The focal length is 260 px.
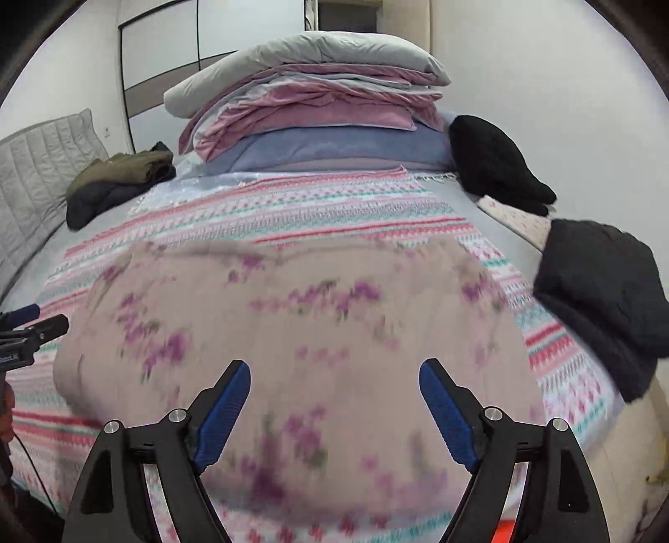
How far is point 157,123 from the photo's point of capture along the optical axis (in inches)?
53.22

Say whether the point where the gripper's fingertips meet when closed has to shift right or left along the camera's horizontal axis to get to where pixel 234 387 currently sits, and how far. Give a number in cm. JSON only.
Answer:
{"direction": "left", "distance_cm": 4.1}

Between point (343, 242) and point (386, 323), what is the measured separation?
0.143m

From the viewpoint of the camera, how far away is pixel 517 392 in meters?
0.149

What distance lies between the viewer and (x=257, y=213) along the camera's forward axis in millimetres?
525

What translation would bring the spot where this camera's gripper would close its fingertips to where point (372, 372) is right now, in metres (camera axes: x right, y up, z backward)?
(0.024, -0.019, -0.040)

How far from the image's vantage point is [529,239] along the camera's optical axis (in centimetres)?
43.9

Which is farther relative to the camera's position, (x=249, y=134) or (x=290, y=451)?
(x=249, y=134)

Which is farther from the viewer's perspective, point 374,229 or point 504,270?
point 374,229

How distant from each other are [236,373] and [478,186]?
0.693 metres

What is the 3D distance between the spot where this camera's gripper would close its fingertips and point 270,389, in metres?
0.061

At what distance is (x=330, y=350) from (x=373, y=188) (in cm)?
53.1

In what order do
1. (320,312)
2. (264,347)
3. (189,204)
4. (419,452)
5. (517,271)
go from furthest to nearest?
(189,204) → (517,271) → (320,312) → (264,347) → (419,452)

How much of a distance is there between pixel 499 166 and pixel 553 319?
456 mm

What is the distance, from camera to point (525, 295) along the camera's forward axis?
0.322 m

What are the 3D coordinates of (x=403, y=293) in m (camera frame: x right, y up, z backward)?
(0.062, -0.002, -0.232)

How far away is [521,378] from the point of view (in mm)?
155

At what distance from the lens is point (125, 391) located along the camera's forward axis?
0.142 m

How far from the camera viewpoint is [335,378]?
16.7cm

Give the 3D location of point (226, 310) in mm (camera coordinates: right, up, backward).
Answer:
(-100, -18, -221)

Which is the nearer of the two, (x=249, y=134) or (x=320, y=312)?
(x=320, y=312)

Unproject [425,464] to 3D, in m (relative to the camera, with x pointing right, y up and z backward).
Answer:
(0.055, -0.105, -0.125)

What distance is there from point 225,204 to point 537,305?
67.4 centimetres

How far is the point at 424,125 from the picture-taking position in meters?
0.634

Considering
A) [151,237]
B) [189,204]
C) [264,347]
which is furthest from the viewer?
[189,204]

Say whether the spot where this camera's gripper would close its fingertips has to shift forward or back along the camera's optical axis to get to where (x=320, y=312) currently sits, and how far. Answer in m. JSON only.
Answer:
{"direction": "forward", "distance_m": 0.091}

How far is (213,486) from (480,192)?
0.748 meters
